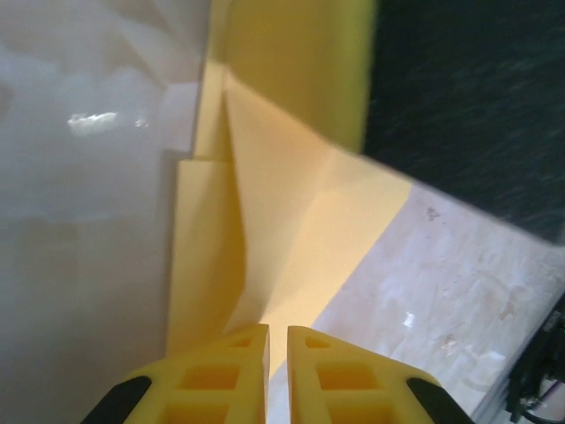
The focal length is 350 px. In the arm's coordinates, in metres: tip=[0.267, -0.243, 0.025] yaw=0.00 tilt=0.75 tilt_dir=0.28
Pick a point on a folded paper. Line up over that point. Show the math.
Folded paper: at (282, 222)
Spot straight below the gripper: (252, 322)
Error right in the image ≈ 0.011 m
Error up in the image ≈ 0.029 m
Image right, in the arm's axes = (cos(yaw), sin(yaw)) = (cos(0.00), sin(0.00)) = (1.000, 0.000)
Image up, in the arm's axes = (-sin(yaw), cos(yaw)) = (0.000, 1.000)
Move = error right * image right + error up * image up = 0.011 * (1.000, 0.000) + 0.029 * (0.000, 1.000) = (0.011, 0.029) m
New position = tip + move = (0.267, -0.243) + (0.011, 0.029) = (0.278, -0.214) m
Length of the move = sqrt(0.011^2 + 0.029^2) = 0.031 m
Lined up already (within 0.02 m)? 0.031 >= 0.02, so no
